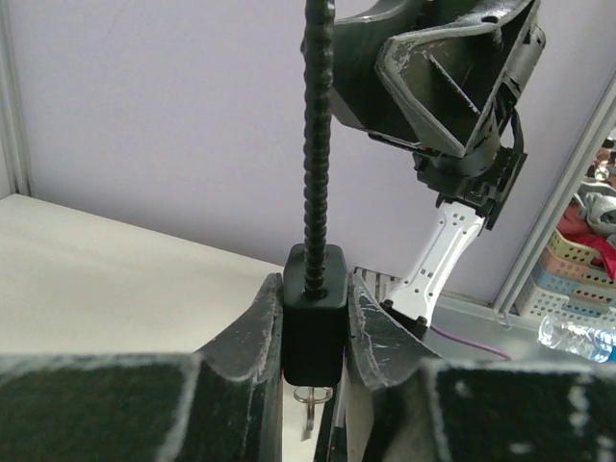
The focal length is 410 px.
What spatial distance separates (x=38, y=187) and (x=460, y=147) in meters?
0.96

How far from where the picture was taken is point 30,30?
2.457 feet

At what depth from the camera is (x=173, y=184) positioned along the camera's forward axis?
33.24 inches

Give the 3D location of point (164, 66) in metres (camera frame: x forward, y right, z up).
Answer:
(0.739, -0.253, 0.289)

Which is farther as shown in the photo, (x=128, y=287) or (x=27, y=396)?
(x=128, y=287)

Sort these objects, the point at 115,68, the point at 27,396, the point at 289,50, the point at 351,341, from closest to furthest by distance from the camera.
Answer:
1. the point at 27,396
2. the point at 351,341
3. the point at 289,50
4. the point at 115,68

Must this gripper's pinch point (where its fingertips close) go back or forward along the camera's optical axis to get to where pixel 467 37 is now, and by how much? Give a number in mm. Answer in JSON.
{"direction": "forward", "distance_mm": 49}

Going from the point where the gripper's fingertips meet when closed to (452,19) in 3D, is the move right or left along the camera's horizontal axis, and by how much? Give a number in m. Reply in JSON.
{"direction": "right", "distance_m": 0.079}

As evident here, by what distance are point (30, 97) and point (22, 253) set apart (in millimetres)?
313

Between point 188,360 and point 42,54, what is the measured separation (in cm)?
92.9

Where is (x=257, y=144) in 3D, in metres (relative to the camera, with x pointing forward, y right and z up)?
(0.777, -0.093, 0.160)

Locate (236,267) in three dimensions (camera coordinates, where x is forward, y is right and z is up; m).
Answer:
(0.795, -0.135, -0.069)

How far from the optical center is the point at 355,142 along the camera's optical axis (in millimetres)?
742

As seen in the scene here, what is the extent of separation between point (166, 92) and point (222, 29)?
15.9 cm

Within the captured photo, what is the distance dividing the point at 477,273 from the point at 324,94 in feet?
2.66

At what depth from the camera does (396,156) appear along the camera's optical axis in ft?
2.43

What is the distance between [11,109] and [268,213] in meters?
0.53

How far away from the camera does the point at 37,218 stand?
811 millimetres

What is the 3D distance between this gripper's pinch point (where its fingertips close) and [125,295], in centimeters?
60.8

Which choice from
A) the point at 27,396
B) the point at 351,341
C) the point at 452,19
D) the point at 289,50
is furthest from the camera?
the point at 289,50

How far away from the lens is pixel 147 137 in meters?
0.81

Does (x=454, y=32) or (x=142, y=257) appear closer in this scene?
(x=454, y=32)

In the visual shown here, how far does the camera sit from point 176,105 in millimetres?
769

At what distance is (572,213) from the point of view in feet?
2.45

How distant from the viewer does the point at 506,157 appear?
0.33 metres

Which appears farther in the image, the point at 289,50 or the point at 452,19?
the point at 289,50

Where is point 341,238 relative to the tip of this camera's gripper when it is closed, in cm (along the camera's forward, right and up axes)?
(68.9, 6.4, 0.3)
